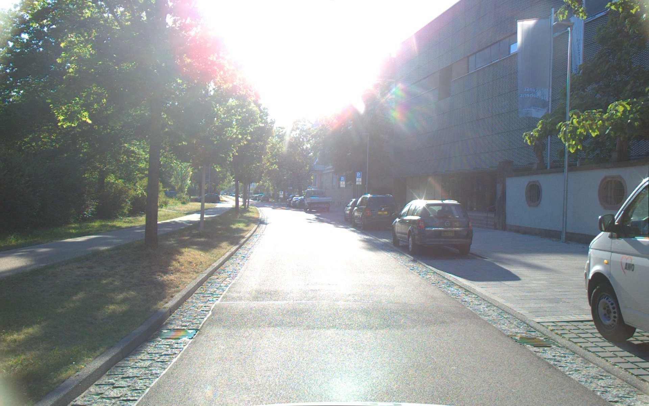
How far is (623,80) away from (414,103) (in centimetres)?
2939

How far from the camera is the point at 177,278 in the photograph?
32.0ft

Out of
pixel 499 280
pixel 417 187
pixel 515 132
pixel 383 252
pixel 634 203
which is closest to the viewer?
pixel 634 203

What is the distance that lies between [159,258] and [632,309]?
8.35m

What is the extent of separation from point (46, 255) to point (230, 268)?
3842mm

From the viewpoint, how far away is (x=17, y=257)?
10.9 metres

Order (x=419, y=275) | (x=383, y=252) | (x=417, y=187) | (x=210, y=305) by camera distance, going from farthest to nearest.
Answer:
(x=417, y=187), (x=383, y=252), (x=419, y=275), (x=210, y=305)

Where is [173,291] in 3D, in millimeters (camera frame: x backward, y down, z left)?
(-8582, 1374, 2449)

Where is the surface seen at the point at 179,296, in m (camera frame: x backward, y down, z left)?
(-8.27, 1.39, 2.27)

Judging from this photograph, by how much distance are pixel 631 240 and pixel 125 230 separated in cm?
1683

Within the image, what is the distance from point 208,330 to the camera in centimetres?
670

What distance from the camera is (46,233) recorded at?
16.6 meters

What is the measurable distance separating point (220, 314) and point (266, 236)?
13.1m

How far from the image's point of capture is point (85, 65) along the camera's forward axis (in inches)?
423

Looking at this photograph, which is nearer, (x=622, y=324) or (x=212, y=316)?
(x=622, y=324)

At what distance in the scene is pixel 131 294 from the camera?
804cm

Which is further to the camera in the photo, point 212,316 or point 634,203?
point 212,316

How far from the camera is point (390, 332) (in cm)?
650

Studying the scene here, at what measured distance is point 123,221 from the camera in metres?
23.8

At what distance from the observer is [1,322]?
6.11m

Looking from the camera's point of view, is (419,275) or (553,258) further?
(553,258)

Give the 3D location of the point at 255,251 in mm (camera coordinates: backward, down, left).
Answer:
(-15267, 1377, 2082)

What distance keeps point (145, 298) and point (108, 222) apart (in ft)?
55.9
